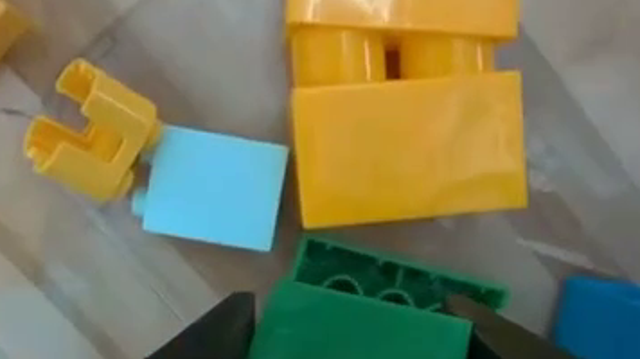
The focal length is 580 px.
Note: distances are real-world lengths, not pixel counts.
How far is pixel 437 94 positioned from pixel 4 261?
0.477 ft

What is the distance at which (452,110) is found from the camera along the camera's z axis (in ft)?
0.531

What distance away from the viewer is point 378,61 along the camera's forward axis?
0.536 feet

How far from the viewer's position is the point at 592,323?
0.604 feet

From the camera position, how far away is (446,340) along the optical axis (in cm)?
8.6

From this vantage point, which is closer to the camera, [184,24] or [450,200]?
[450,200]

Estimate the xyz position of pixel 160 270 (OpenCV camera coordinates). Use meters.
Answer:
(-0.053, 0.030, 0.190)

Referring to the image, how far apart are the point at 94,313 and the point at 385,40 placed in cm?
12.6

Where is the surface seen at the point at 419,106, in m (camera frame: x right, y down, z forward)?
(0.027, -0.019, 0.161)

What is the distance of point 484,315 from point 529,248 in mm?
119

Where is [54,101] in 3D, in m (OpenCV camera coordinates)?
(-0.085, -0.025, 0.184)

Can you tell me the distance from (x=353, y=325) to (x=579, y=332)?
0.131 m

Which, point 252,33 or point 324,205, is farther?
point 252,33

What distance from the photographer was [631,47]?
0.206 m

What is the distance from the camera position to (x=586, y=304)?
0.622ft

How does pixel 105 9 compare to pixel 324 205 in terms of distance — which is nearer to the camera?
pixel 324 205

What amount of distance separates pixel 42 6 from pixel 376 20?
4.17 inches

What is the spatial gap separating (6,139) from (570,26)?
19.0cm

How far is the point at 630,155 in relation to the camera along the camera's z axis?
20.8cm

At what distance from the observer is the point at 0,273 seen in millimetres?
184

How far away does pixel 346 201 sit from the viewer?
0.159 meters
